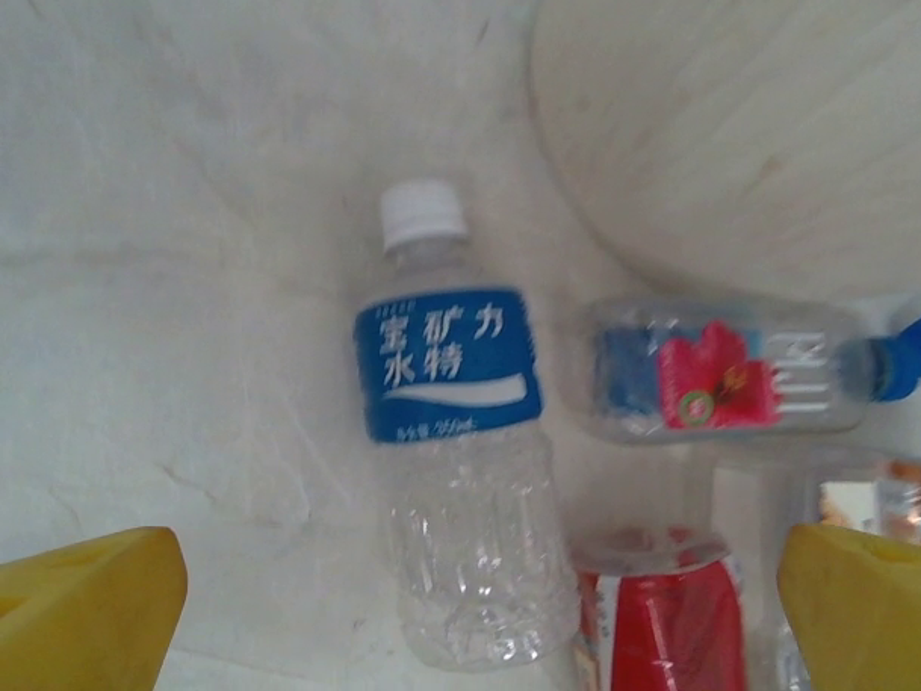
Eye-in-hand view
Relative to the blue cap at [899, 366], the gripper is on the left.
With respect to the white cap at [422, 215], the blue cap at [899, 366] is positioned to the right in the frame.
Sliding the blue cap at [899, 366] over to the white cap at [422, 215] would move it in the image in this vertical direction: up.
